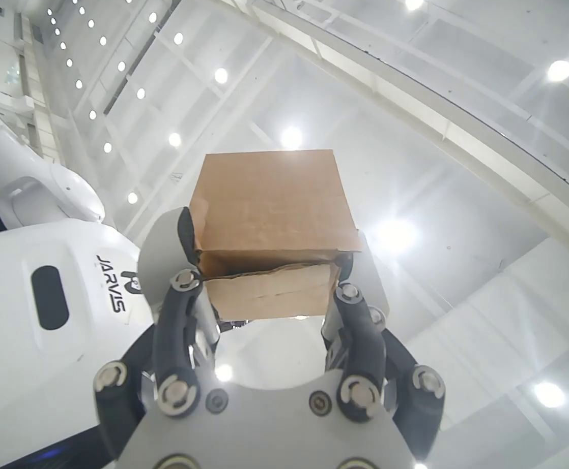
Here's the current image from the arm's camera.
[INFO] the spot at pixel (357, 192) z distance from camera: 5.45 m
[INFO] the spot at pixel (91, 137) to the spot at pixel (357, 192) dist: 8.32 m
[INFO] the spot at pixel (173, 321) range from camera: 0.07 m
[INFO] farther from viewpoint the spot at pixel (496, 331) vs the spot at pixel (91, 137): the spot at pixel (91, 137)
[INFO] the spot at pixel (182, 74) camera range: 6.72 m
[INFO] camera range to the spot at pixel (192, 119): 6.75 m
